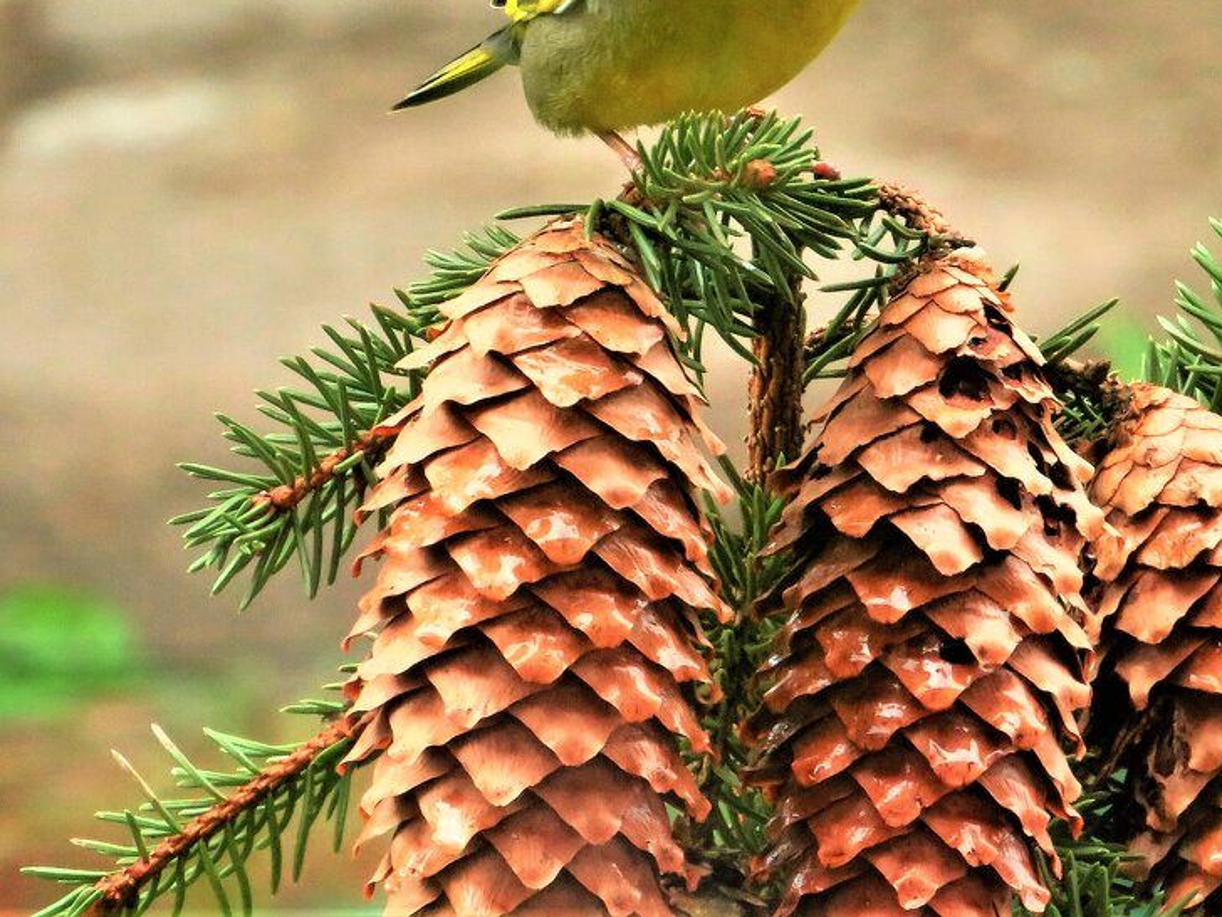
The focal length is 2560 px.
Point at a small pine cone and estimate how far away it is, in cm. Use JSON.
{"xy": [541, 600], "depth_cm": 29.5}
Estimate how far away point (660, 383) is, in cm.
30.7
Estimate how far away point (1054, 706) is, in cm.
30.6
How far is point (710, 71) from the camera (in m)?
0.424
